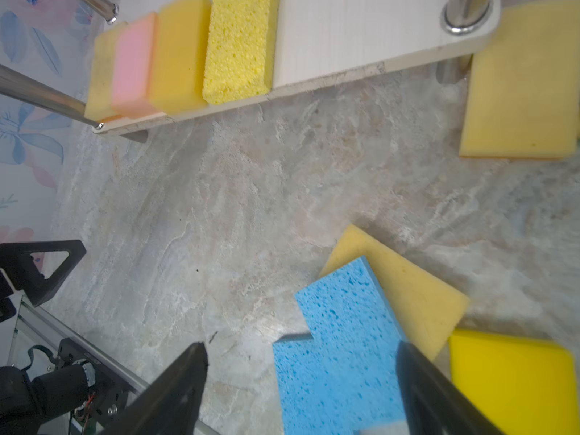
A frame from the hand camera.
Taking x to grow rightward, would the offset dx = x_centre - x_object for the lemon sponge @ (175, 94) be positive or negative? positive
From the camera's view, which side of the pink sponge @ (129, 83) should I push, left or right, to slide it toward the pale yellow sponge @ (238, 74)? left
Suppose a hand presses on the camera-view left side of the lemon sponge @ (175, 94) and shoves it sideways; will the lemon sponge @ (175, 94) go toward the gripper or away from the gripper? toward the gripper
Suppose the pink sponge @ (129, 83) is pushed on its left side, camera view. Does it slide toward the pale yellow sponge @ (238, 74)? yes
